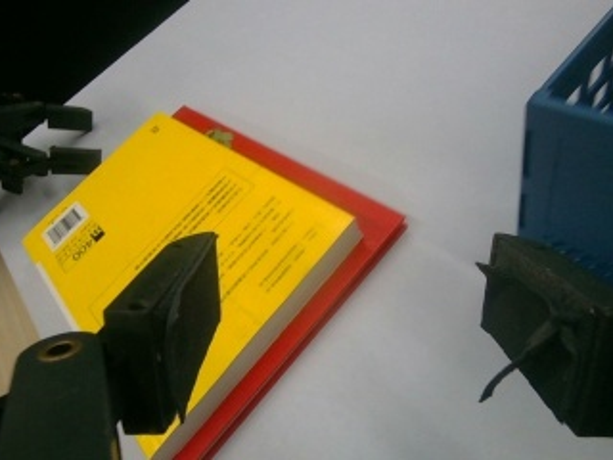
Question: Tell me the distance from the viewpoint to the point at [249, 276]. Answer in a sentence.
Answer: The distance between the lens and the point at [249, 276] is 0.215 m.

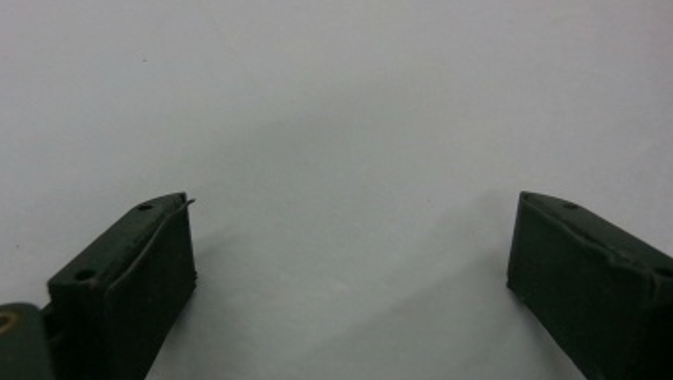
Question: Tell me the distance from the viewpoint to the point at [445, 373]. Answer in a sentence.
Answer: The distance between the lens and the point at [445, 373] is 0.094 m.

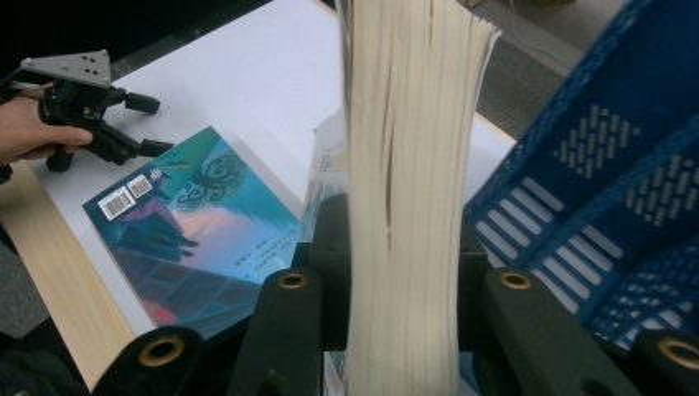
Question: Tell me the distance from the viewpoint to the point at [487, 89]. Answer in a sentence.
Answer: The distance between the lens and the point at [487, 89] is 1.543 m.

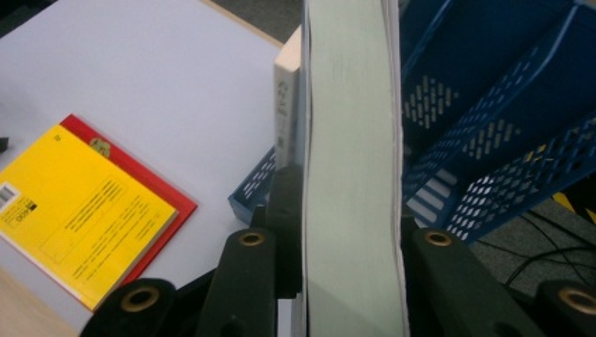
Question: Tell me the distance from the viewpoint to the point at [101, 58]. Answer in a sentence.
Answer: The distance between the lens and the point at [101, 58] is 0.505 m.

